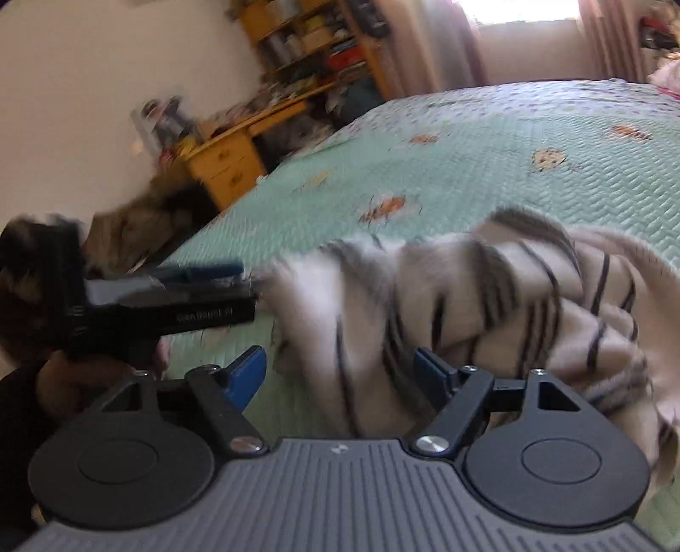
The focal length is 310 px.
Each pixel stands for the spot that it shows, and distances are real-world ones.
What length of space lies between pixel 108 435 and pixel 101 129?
213.6cm

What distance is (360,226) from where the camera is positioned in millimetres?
519

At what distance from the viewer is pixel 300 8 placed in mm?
1731

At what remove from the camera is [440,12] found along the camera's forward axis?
1.57 meters

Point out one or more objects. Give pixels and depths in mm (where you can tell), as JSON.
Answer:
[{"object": "cream striped garment", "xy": [489, 306]}, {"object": "mint-green quilted bedspread", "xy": [489, 140], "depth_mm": 633}, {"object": "desk", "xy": [230, 157], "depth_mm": 1608}]

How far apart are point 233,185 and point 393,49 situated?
5.037 feet

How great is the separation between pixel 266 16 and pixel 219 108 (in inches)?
34.76

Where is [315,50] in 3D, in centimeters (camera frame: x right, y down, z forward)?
(-18.4, -170.4, 194.7)

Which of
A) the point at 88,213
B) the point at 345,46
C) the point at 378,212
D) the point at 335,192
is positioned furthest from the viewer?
the point at 345,46

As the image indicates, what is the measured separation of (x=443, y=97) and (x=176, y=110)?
172.2cm

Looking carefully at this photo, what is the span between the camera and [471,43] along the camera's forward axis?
164.5 centimetres

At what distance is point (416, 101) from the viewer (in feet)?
4.56

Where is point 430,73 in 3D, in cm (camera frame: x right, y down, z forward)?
(66.3, -147.6, 189.5)

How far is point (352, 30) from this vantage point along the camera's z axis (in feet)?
5.78

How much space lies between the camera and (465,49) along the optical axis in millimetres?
1691

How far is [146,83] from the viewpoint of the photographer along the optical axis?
5.106 ft

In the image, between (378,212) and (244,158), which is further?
(244,158)

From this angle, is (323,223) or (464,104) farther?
(464,104)
